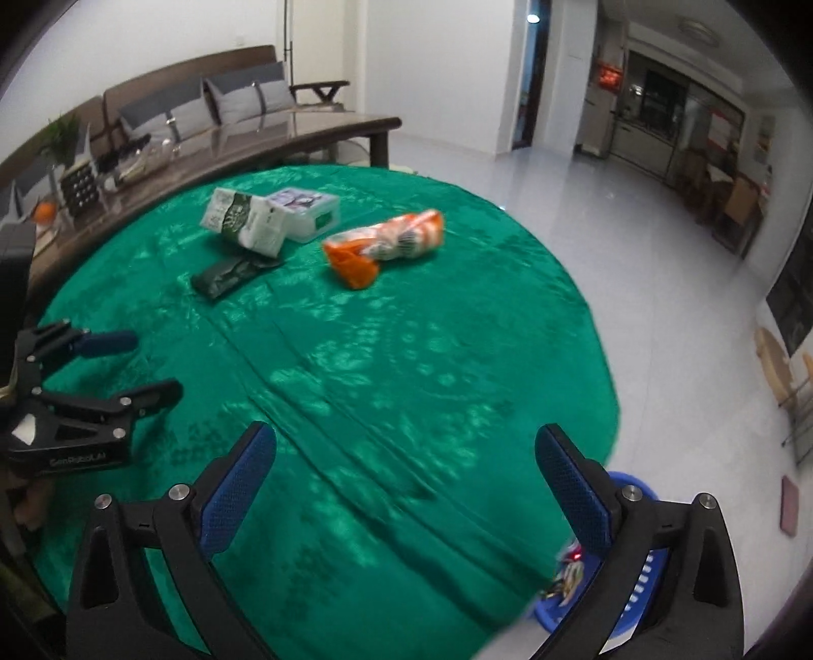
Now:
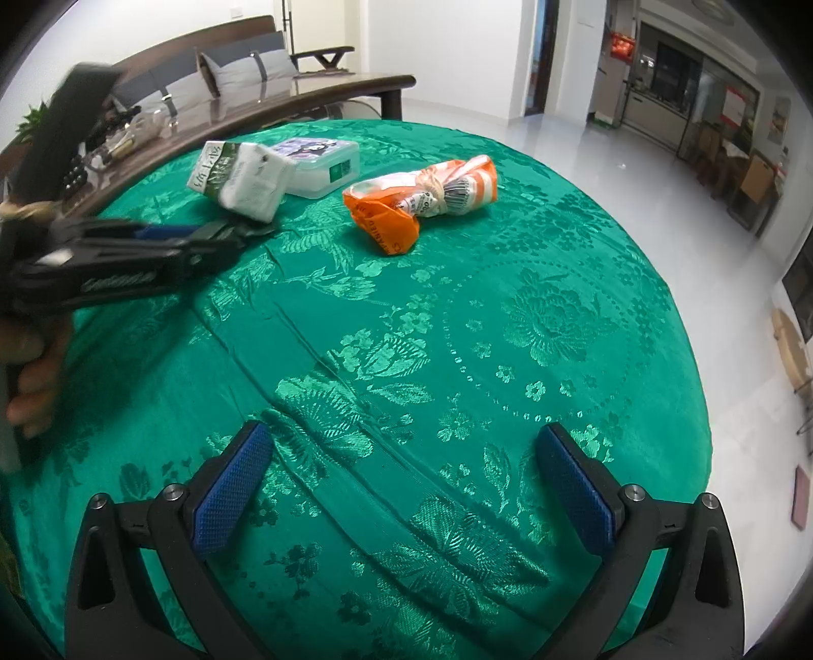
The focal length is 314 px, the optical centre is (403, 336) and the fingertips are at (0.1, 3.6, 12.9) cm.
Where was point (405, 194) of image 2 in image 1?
[366, 245]
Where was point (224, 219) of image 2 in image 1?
[239, 256]
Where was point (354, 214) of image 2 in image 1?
[330, 259]
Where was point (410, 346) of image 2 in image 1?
[361, 351]
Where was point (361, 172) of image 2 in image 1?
[341, 221]
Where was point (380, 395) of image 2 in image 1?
[338, 380]
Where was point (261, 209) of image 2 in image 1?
[269, 248]
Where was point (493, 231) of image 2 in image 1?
[437, 270]
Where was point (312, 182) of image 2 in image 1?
[302, 229]
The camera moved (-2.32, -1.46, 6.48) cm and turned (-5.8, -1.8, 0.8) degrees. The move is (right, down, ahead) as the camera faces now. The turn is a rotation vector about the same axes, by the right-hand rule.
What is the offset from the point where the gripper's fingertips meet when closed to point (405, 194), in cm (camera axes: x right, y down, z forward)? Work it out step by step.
Match in image 1: (366, 245)
Lens distortion: small
With the camera's turn undone = (366, 245) rotated by (5.8, 1.8, -0.8) degrees = (373, 210)
Shift in x = 373 - 405 = -32 px
Pixels from centre = 373 - 403 = -30 px
Depth = (focal length · move right - pixels from centre · move ahead) / shift = (314 · (-2.32) - (-30) · 6.48) / (-32) = (-728.48 - (-194.4)) / (-32) = -534.08 / (-32) = 16.7 cm
Right of the camera ≈ 0.1 cm
Down from the camera ≈ -8.1 cm
From the fingertips = (right, down, depth) - fingertips = (0.1, -8.1, 16.7) - (0.1, 3.6, 12.9) = (0.0, -11.7, 3.8) cm
Is that point where the fingertips would close? no
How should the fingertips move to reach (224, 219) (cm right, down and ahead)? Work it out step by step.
Match in image 1: (239, 256)
Lens distortion: too large to triangulate
Estimated depth ≈ 17.8 cm
Right of the camera ≈ -12.2 cm
Down from the camera ≈ -7.9 cm
From the fingertips = (right, down, depth) - fingertips = (-12.2, -7.9, 17.8) - (0.1, 3.6, 12.9) = (-12.3, -11.5, 4.9) cm
Is that point where the fingertips would close? no
